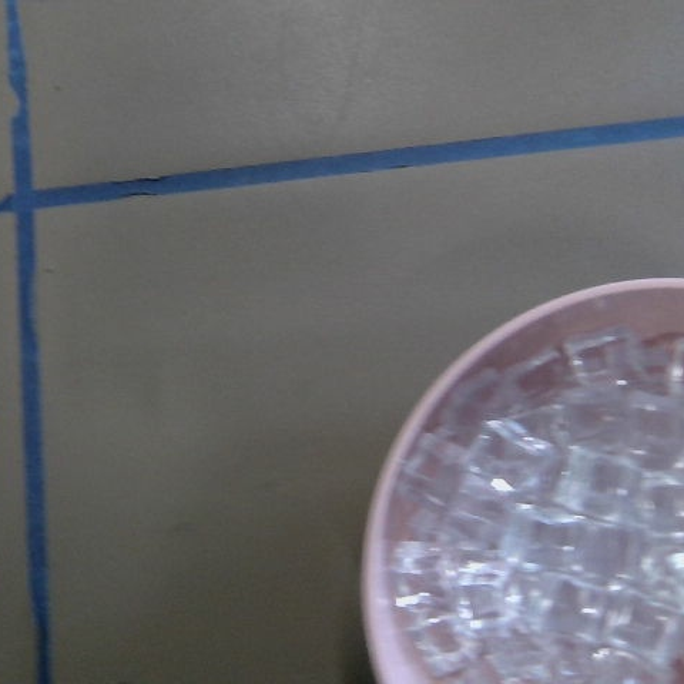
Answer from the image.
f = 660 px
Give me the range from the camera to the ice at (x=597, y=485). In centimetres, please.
about 25.6 centimetres
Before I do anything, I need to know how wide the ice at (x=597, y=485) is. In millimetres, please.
about 28 millimetres
